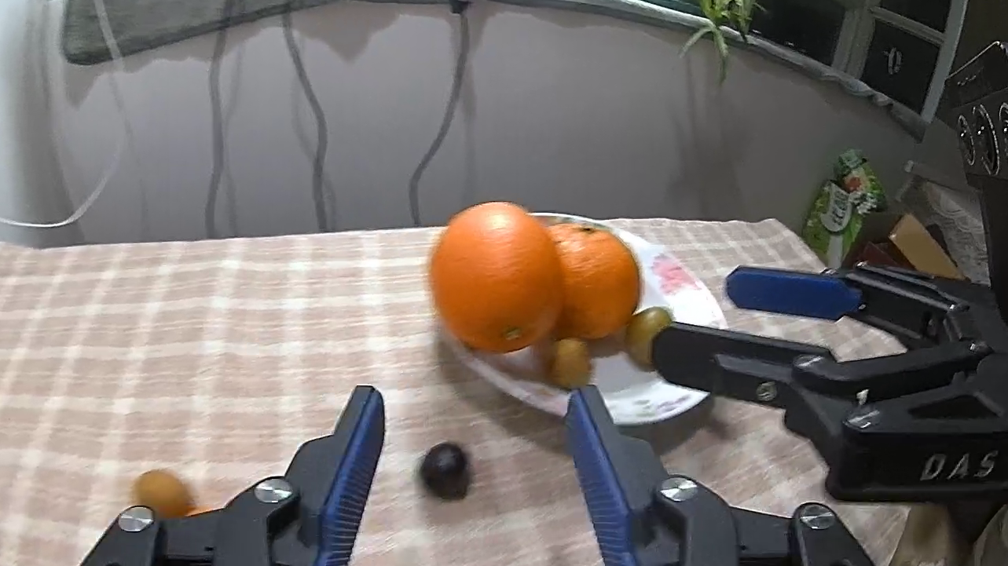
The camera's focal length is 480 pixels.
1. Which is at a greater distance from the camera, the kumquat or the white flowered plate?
white flowered plate
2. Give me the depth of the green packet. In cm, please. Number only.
68.7
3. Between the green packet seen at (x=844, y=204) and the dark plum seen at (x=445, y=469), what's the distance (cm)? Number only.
86.9
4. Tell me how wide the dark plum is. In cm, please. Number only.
2.2
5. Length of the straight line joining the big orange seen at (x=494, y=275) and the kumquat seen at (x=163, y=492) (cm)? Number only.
16.9
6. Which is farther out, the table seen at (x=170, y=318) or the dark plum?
table
